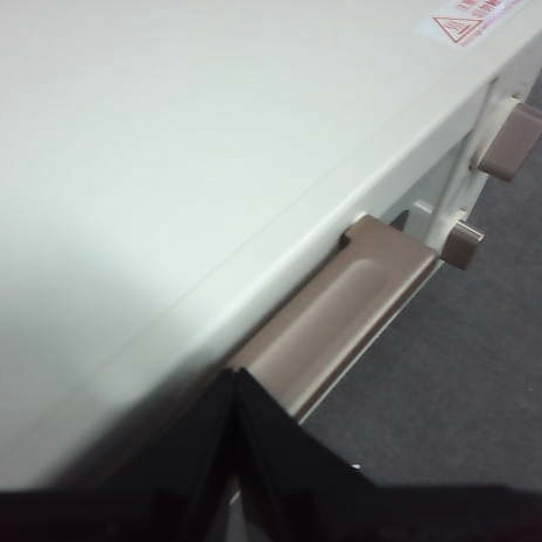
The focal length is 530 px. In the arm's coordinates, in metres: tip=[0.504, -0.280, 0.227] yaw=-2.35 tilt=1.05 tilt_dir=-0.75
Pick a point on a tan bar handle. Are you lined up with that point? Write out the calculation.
Tan bar handle: at (340, 308)
Spot straight below the gripper: (237, 407)
Error right in the picture ≈ 0.029 m
Error up in the picture ≈ 0.034 m
Picture right, in the arm's axes = (cos(yaw), sin(yaw)) = (cos(-2.35), sin(-2.35)) = (-0.703, -0.711)
Picture up, in the arm's axes = (-sin(yaw), cos(yaw)) = (0.711, -0.703)
Move = error right · picture right + error up · picture up = 0.029 · (-0.703, -0.711) + 0.034 · (0.711, -0.703) = (0.004, -0.045) m
New position = tip + move = (0.504, -0.280) + (0.004, -0.045) = (0.508, -0.325) m
Length of the move = √(0.004² + (-0.045)²) = 0.045 m
Lined up (within 0.02 m)? 0.045 ≥ 0.02, so no
